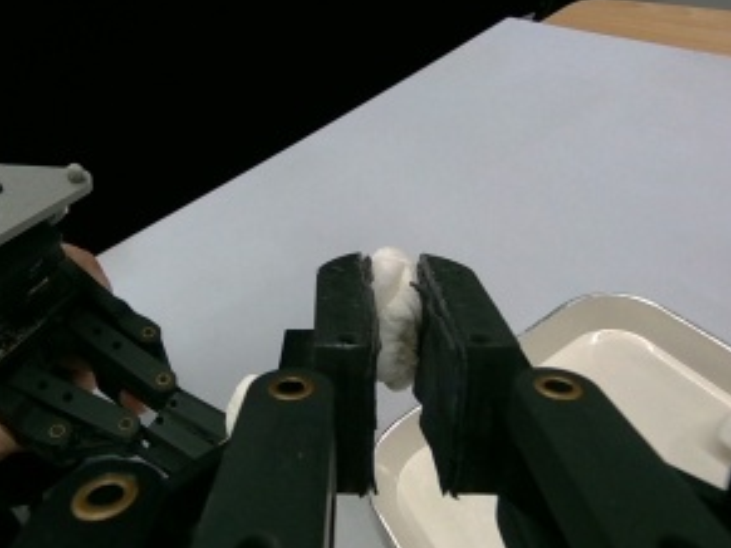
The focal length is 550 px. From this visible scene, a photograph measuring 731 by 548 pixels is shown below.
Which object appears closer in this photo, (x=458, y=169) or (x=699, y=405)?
(x=699, y=405)

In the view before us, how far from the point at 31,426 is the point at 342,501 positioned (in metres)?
0.132

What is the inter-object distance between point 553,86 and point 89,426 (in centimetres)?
40.6

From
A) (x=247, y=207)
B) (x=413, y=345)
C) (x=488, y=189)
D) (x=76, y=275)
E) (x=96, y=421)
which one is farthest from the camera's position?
(x=247, y=207)

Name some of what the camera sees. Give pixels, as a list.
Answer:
- white marshmallow (393, 310)

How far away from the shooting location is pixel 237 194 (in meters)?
0.487

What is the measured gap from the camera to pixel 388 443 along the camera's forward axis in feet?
0.789

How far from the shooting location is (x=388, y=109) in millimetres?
507

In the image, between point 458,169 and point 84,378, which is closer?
point 84,378

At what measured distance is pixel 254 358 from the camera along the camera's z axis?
0.329m

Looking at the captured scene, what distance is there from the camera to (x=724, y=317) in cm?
25.0

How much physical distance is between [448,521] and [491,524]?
0.056ft

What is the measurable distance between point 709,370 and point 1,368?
27.4 cm

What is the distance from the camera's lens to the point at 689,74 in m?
0.389

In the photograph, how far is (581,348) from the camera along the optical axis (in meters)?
0.260

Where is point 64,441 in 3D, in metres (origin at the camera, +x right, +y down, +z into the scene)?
(-0.106, 0.059, 0.188)

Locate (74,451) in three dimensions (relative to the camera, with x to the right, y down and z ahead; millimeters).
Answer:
(-104, 63, 191)

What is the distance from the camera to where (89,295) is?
217 millimetres
